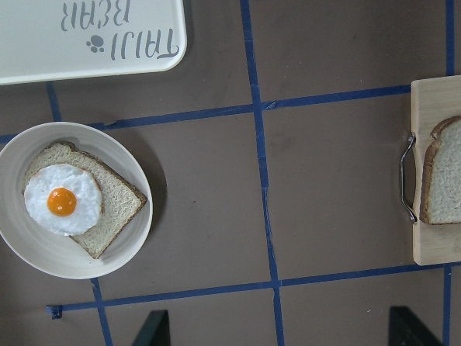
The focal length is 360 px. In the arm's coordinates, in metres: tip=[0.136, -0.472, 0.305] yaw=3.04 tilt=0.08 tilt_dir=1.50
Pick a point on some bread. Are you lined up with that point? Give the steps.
Bread: pixel (459, 168)
Spot straight below the gripper: (259, 191)
Offset right in the picture: about 0.246 m
Offset up in the picture: about 0.027 m
Picture right, in the arm's axes = (cos(yaw), sin(yaw)) = (cos(3.04), sin(3.04)) = (-0.995, 0.101)
Picture up, in the arm's axes = (-sin(yaw), cos(yaw)) = (-0.101, -0.995)
Move = offset right * picture right + offset up * picture up = 0.246 * (-0.995, 0.101) + 0.027 * (-0.101, -0.995) = (-0.247, -0.002) m
Goal = tip + move = (0.136, -0.472) + (-0.247, -0.002) = (-0.111, -0.474) m
Length of the move = sqrt((-0.247)^2 + (-0.002)^2) = 0.247 m
Lined up (within 0.02 m)? 0.247 >= 0.02, so no
